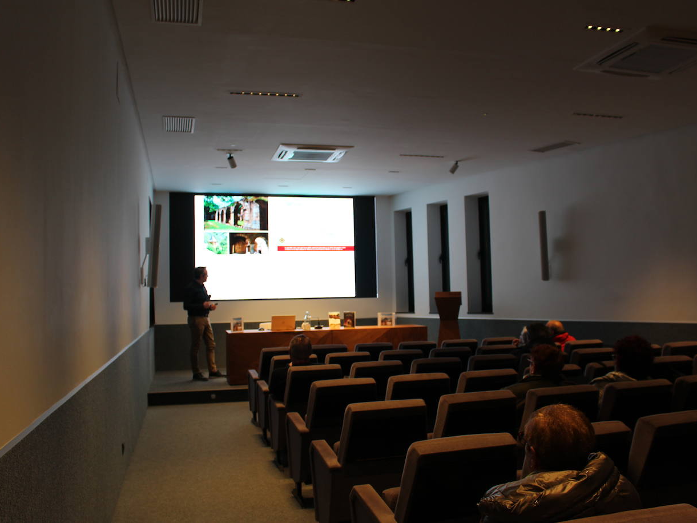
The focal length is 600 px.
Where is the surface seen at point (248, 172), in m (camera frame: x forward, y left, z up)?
(10.06, 1.66, 1.48)

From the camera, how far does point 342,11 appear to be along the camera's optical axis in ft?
13.7

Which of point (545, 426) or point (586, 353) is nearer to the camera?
point (545, 426)

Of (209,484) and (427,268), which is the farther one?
(427,268)

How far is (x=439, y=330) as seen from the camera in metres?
9.92

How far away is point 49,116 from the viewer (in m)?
2.27

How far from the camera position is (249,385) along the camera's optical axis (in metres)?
7.14

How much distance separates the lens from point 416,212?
1268cm

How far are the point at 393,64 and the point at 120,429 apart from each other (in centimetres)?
370

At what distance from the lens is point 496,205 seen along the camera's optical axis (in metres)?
10.7

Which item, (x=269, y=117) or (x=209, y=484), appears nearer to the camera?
(x=209, y=484)

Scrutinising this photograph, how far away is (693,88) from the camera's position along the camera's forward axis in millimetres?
6066

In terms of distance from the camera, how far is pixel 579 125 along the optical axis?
7462mm

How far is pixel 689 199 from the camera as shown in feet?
24.9

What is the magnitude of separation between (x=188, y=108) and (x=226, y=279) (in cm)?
573

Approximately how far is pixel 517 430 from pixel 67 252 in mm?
2454

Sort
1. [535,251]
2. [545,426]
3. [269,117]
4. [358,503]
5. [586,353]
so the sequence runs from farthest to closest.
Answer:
[535,251] → [269,117] → [586,353] → [358,503] → [545,426]

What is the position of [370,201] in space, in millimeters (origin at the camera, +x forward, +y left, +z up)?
(13158, -475, 1304)

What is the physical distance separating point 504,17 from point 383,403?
2.98 metres

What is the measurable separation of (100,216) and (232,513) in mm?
2088

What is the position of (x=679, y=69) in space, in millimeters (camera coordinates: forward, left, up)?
(5413, -3000, 1735)

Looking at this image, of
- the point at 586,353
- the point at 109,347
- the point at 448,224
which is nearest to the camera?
the point at 109,347

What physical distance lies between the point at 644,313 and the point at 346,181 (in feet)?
18.2
